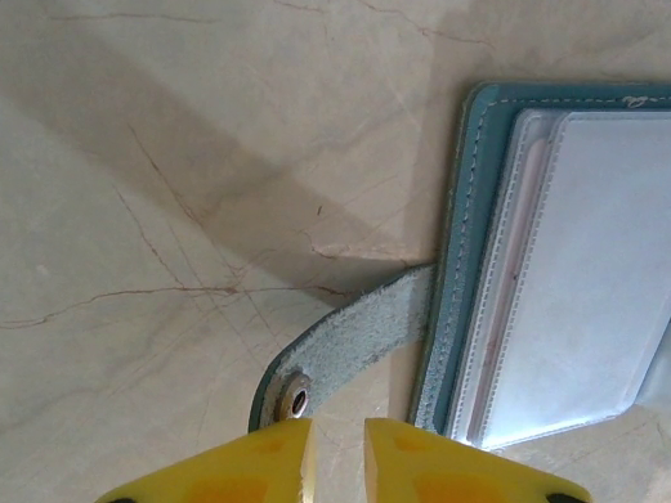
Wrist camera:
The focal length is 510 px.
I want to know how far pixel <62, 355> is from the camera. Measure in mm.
Approximately 100 mm.
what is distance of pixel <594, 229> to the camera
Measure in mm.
Pixel <594, 229> sits about 118 mm away.
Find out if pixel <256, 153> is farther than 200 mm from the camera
No.
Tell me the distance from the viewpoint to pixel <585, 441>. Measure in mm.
It's roughly 179 mm from the lens.
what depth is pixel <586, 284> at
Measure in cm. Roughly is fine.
Close to 12 cm.
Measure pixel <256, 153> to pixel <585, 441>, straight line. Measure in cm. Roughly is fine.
16 cm
